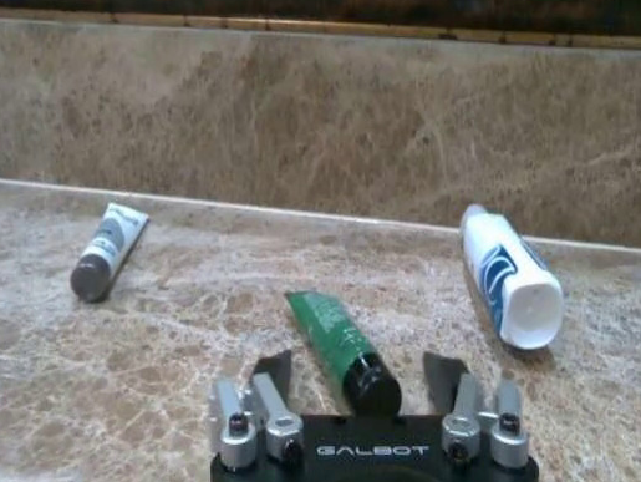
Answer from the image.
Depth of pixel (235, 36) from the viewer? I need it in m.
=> 0.357 m
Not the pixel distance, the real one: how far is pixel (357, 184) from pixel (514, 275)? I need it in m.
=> 0.176 m
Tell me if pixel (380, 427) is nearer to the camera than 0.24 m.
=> yes
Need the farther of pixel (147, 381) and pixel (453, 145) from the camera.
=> pixel (453, 145)
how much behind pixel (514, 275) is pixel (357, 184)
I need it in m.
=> 0.150 m
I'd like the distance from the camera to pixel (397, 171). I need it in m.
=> 0.363 m
